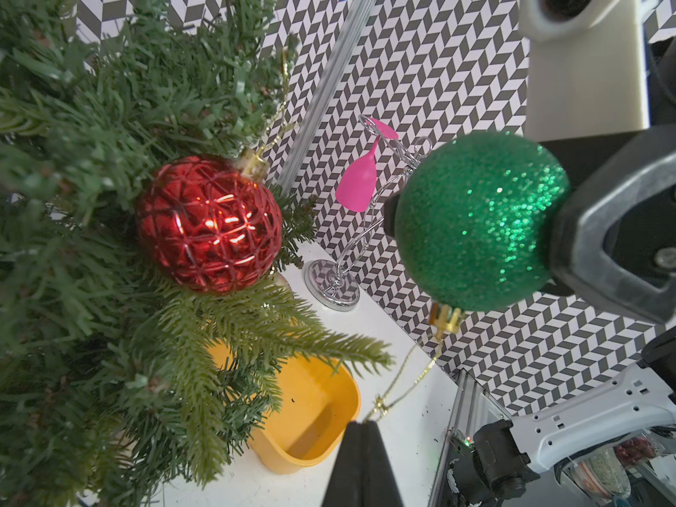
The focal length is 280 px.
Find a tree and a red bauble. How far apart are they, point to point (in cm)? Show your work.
Tree: pixel (74, 389), depth ≈ 13.0 cm
Red bauble: pixel (209, 217), depth ≈ 10.1 cm
Gap in the image plane ≈ 10.3 cm
Depth gap = 13.0 − 10.1 = 2.9 cm
Distance = √(gap in the image plane² + depth gap²) = √(10.3² + 2.9²) = 10.7 cm
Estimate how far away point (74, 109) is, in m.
0.104
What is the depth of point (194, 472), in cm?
11.4
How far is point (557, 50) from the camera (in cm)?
12.7
